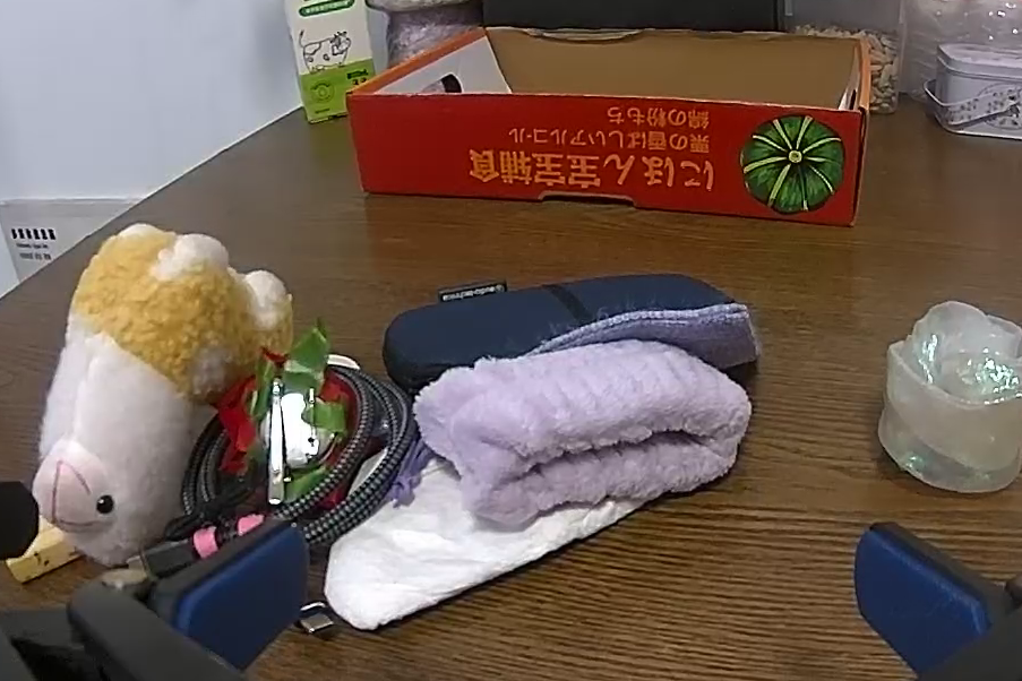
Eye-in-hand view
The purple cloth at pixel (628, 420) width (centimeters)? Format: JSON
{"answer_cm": 4.9}
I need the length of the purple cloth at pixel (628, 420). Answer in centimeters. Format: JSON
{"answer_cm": 9.8}
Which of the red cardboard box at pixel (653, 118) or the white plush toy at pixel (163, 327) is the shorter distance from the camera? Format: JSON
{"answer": "white plush toy"}
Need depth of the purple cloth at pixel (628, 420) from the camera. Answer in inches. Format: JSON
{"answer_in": 9.8}
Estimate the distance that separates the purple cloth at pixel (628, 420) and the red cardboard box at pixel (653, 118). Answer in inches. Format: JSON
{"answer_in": 10.4}
